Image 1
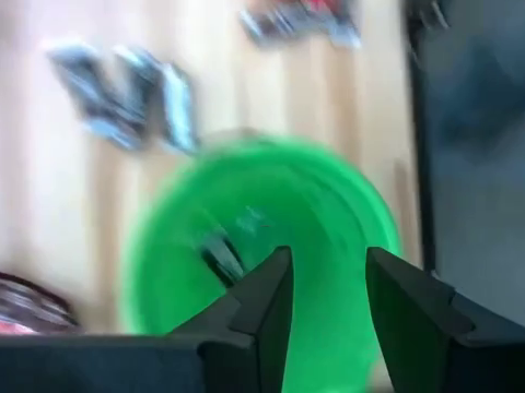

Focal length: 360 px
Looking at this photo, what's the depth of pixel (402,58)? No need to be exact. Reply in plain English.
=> 376 millimetres or so.
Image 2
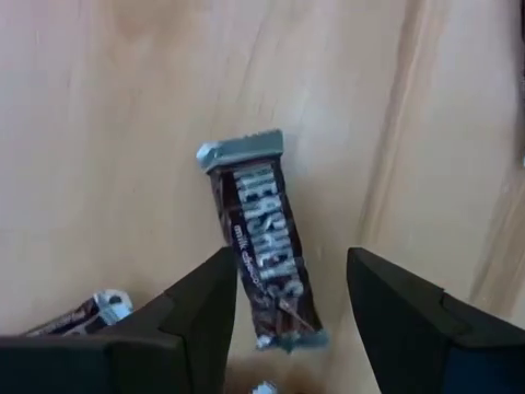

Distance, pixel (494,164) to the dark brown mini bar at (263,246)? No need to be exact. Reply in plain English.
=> Around 103 millimetres.
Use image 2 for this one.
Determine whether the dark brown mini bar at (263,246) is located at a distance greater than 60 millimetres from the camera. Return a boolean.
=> true
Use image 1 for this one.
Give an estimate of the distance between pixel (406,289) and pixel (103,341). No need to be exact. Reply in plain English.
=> Best guess: 59 millimetres.
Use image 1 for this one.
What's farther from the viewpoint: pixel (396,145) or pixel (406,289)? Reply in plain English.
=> Pixel (396,145), by depth.
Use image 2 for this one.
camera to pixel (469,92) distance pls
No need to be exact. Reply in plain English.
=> That's 143 millimetres.
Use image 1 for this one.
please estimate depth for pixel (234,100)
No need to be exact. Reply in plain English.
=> Close to 345 millimetres.
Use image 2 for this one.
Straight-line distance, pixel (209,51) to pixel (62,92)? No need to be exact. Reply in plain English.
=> Approximately 56 millimetres.
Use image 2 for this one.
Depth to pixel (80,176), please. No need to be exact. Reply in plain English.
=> Roughly 132 millimetres.
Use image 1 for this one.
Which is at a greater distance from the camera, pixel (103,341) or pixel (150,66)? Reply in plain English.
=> Looks like pixel (150,66).
